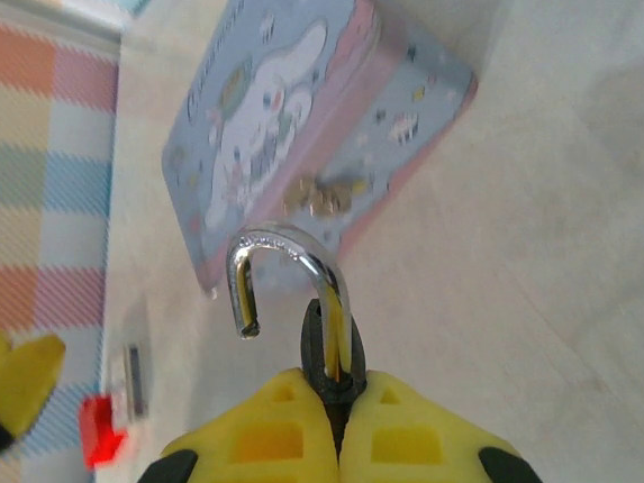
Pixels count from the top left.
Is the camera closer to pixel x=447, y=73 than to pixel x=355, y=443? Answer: no
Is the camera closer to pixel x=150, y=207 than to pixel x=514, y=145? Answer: no
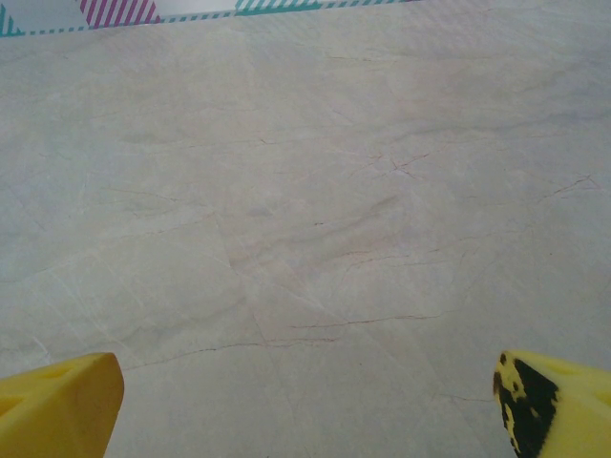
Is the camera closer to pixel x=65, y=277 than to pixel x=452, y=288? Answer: no
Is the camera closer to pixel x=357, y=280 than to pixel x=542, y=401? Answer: no
